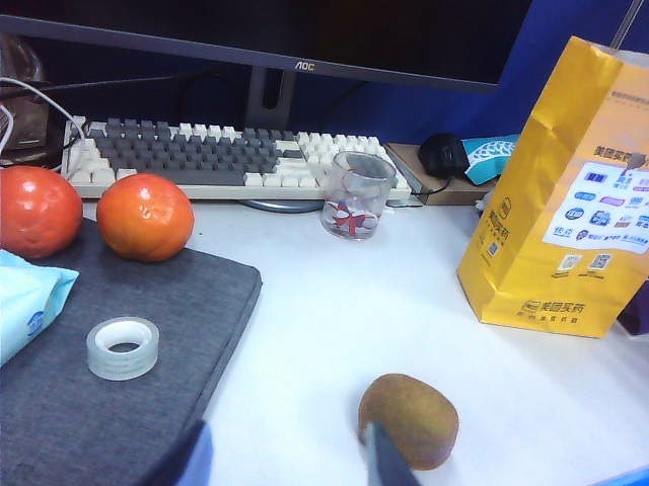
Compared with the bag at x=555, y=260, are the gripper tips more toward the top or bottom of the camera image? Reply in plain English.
The gripper tips are nearer the bottom of the camera image than the bag at x=555, y=260.
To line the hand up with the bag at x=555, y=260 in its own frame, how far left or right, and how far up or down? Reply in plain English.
To center the bag at x=555, y=260 on the tool axis, the gripper moves 22.1 cm right and 15.2 cm down.
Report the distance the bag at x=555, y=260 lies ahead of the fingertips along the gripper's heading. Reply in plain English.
The fingertips would come level with the bag at x=555, y=260 after a forward move of 32.1 cm.
